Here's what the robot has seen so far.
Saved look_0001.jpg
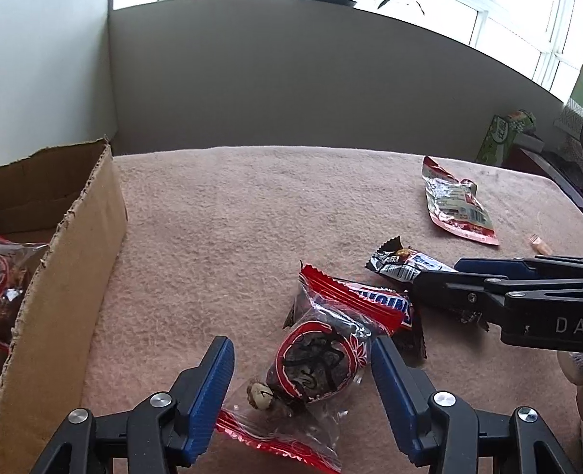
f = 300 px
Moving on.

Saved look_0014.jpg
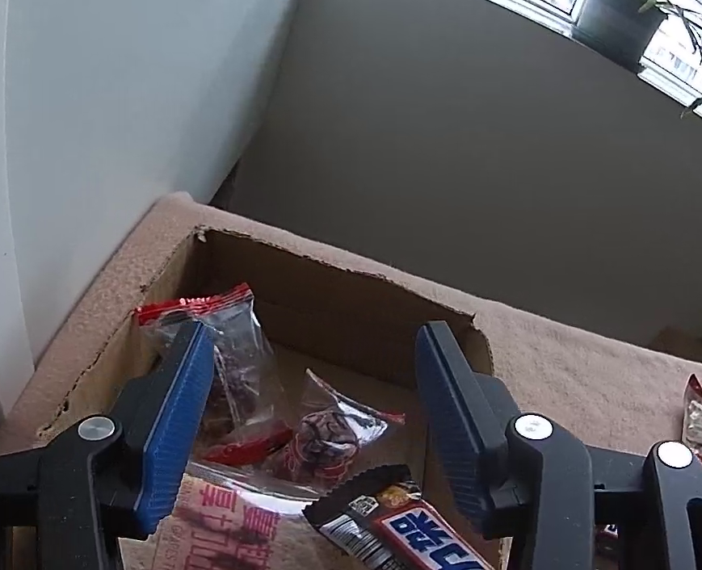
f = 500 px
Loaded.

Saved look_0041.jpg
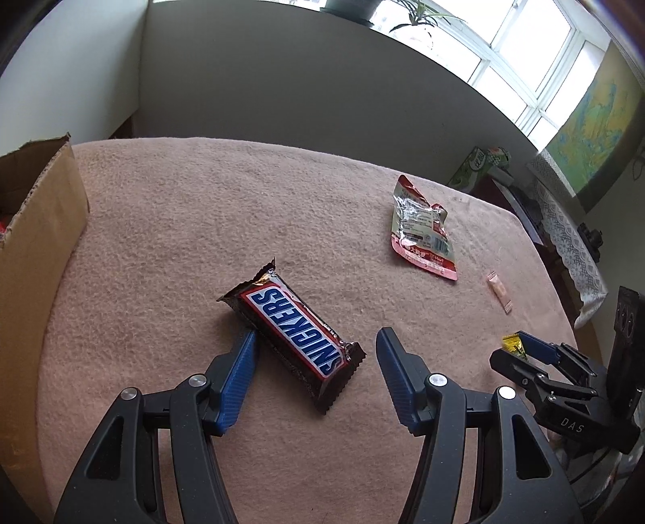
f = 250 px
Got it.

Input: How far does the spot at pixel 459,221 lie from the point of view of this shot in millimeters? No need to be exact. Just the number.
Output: 267
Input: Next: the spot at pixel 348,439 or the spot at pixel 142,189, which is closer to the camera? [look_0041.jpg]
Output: spot at pixel 348,439
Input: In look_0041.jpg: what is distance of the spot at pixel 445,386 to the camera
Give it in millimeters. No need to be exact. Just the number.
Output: 70
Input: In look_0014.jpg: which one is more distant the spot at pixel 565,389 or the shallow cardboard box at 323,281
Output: spot at pixel 565,389
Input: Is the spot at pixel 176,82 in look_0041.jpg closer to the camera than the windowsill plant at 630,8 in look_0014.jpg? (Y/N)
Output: Y
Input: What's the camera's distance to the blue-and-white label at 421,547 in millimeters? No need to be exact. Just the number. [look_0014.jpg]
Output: 151
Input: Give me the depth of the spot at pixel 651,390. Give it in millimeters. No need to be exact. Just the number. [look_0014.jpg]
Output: 382
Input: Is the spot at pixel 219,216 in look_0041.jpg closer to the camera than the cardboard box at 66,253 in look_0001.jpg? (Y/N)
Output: N
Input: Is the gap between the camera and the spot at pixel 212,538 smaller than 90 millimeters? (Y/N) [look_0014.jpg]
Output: N
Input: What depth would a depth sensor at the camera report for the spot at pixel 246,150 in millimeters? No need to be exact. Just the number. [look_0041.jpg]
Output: 211
